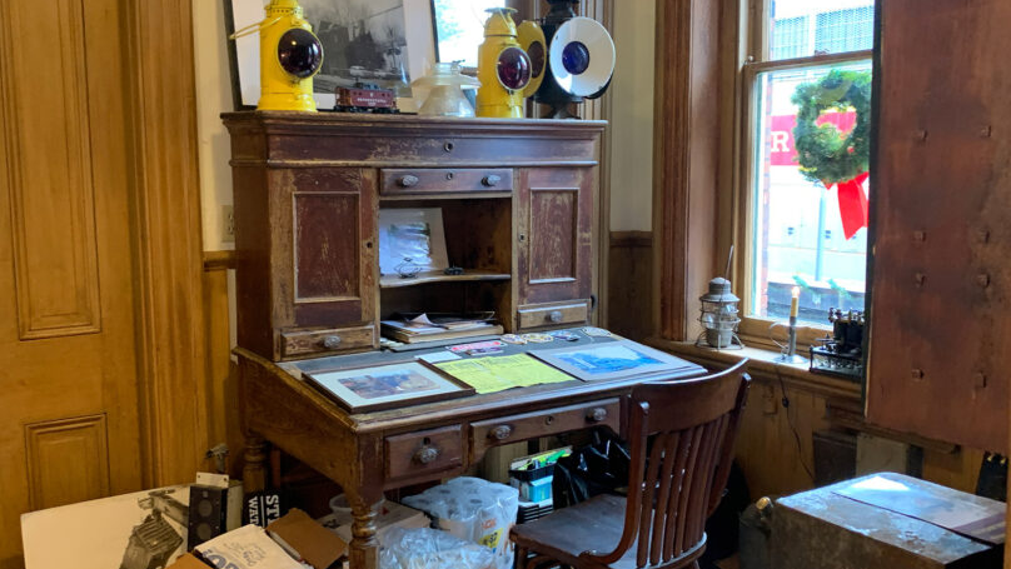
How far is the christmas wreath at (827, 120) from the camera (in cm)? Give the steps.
Endpoints: (831, 70), (831, 185)
Real span ~ 36.7 cm
Span in pixels = 185 - 70 = 115 px
Focal length ~ 960 px
Distance = focal length * real span / span in pixels = 960 * 36.7 / 115 = 306.4 cm
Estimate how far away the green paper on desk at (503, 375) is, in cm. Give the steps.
Endpoints: (433, 363), (574, 378)
Real span ~ 39.0 cm
Span in pixels = sqrt((574 - 433)**2 + (378 - 363)**2) = 142 px
Distance = focal length * real span / span in pixels = 960 * 39.0 / 142 = 263.7 cm
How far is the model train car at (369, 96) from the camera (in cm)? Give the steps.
Endpoints: (335, 96), (396, 99)
Real span ~ 16.9 cm
Span in pixels = sqrt((396 - 335)**2 + (99 - 96)**2) = 61 px
Distance = focal length * real span / span in pixels = 960 * 16.9 / 61 = 266.0 cm
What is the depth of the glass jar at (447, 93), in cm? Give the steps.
Endpoints: (411, 86), (476, 86)
Real span ~ 19.9 cm
Span in pixels = 476 - 411 = 65 px
Distance = focal length * real span / span in pixels = 960 * 19.9 / 65 = 293.9 cm
